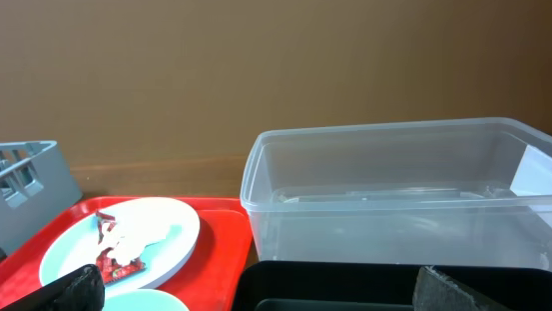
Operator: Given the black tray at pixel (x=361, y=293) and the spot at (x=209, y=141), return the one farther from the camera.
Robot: the spot at (x=209, y=141)
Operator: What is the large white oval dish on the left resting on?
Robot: The white oval dish is resting on a red tray.
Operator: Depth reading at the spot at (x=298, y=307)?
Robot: 30.1 cm
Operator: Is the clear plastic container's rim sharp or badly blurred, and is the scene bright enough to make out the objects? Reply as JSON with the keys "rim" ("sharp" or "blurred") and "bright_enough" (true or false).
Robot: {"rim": "sharp", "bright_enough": true}
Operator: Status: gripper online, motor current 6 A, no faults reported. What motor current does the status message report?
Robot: 6 A
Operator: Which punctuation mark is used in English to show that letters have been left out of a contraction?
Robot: An apostrophe shows where letters have been left out.
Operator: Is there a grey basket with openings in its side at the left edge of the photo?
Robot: Yes, a grey basket with openings in its side is at the left edge.
